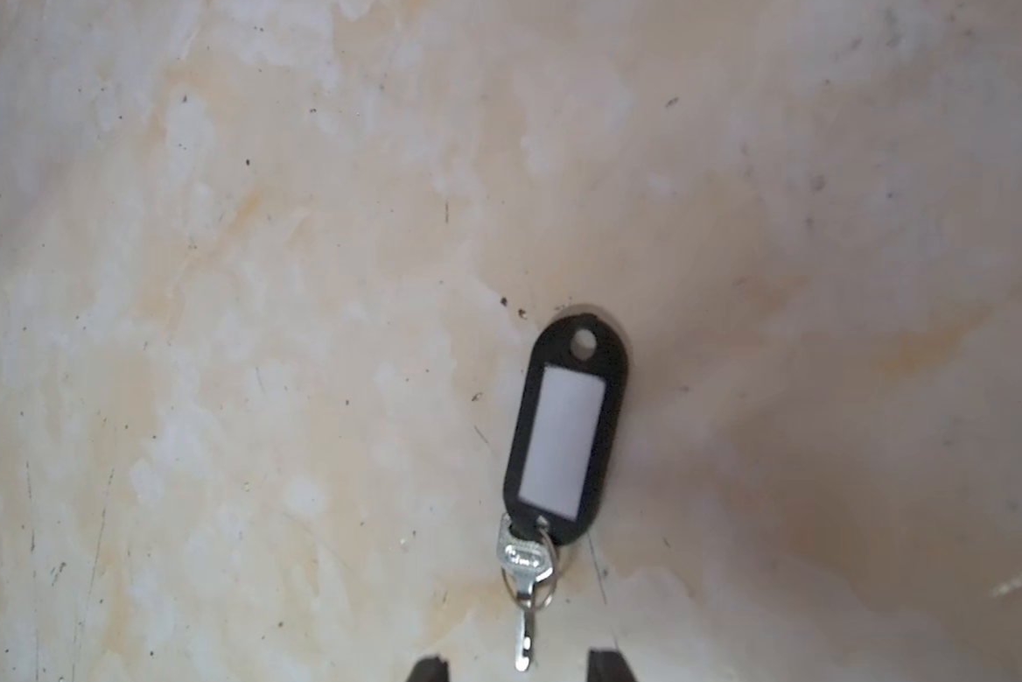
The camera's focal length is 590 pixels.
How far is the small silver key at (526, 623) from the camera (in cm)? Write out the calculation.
Real span: about 2.9 cm
Edges: (526, 540), (526, 670)
Span in pixels = 670 - 540 = 130 px
Depth = focal length * real span / span in pixels = 590 * 2.9 / 130 = 13.2 cm
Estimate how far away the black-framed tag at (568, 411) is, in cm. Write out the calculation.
Real span: about 4.5 cm
Edges: (545, 527), (589, 314)
Span in pixels = sqrt((589 - 545)^2 + (527 - 314)^2) = 217 px
Depth = focal length * real span / span in pixels = 590 * 4.5 / 217 = 12.2 cm
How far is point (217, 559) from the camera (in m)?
0.192
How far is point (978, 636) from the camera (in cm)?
9.8
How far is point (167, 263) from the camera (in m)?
0.203
